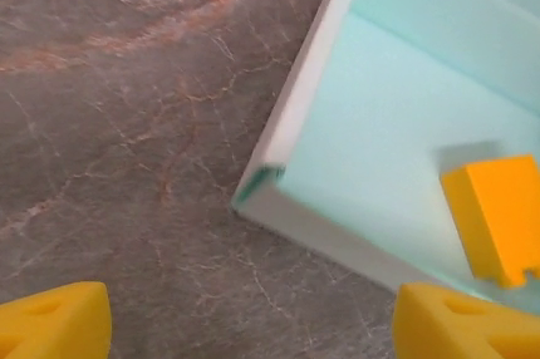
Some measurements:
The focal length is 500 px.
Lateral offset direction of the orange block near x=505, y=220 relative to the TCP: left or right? right
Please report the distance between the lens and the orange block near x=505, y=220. 0.169 m
